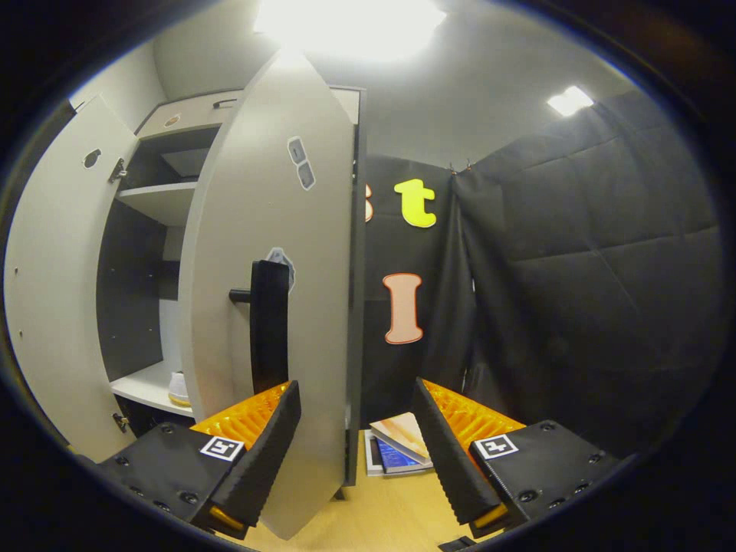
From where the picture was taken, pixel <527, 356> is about 65.0 centimetres away.
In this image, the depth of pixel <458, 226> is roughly 102.3 centimetres.
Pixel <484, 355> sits 86.4 centimetres from the camera.
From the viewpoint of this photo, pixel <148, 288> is 42.7 centimetres away.
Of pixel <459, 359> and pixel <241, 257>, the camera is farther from pixel <459, 359>.
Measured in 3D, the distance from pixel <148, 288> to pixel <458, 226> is 116.0 centimetres.
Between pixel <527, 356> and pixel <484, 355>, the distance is 23.2 centimetres.
